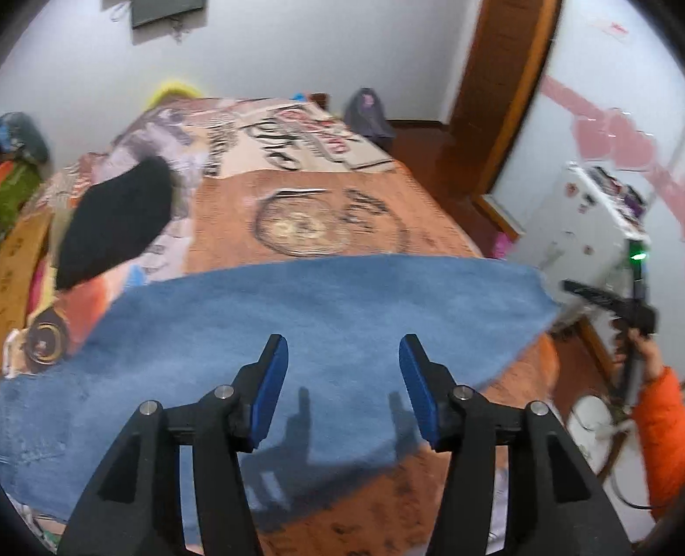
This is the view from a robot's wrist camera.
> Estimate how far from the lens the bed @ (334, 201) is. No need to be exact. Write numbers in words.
forty-one centimetres
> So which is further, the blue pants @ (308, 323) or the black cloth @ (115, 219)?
the black cloth
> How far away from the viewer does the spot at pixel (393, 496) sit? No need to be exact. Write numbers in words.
fourteen centimetres
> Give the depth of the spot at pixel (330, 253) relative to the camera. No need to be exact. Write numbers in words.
thirty-three centimetres
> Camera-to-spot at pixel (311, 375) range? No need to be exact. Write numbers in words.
nineteen centimetres
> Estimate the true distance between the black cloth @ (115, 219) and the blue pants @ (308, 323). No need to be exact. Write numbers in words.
thirty-seven centimetres
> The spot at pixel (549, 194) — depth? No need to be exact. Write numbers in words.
sixty-nine centimetres
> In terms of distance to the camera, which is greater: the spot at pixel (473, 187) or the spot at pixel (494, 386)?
the spot at pixel (473, 187)
